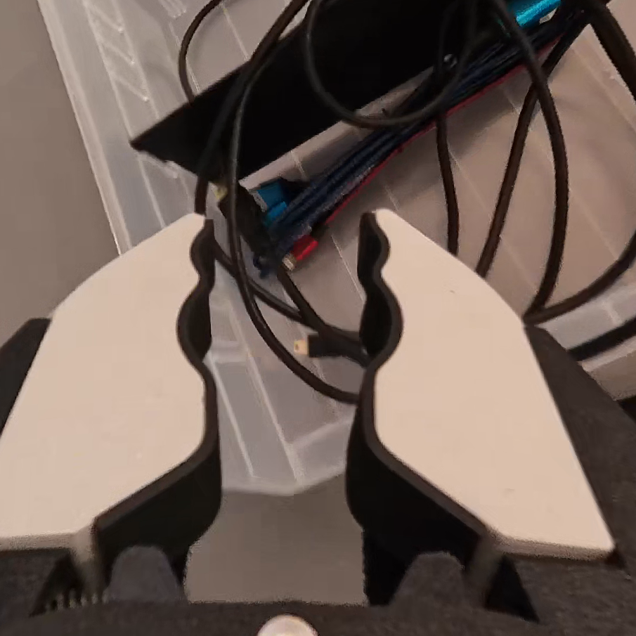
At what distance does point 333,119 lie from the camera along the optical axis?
0.897ft

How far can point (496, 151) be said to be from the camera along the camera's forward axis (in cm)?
25.8

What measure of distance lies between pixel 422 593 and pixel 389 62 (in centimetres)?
23.7

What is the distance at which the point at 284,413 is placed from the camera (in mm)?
236

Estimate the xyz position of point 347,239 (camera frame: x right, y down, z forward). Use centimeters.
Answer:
(1.4, -4.0, 27.8)

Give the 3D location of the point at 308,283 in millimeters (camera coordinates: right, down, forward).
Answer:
(-6, -19, 283)

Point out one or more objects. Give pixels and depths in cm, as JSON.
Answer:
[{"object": "black divider panel", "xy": [357, 49], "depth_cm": 22.9}]

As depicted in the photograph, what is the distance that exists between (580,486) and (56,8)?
0.854ft

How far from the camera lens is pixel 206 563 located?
0.944 ft

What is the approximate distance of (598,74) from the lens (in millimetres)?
246

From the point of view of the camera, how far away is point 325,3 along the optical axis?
0.634ft

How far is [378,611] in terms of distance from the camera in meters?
0.056

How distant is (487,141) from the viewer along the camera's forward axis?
260mm
